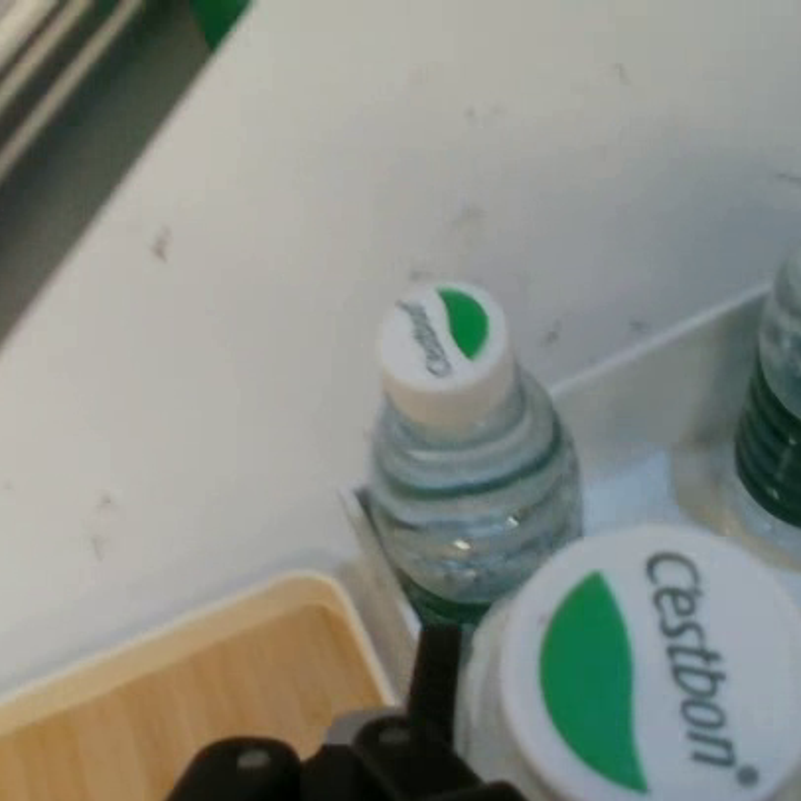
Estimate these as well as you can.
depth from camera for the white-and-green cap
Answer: 14.7 centimetres
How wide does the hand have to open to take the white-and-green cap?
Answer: 4.0 centimetres
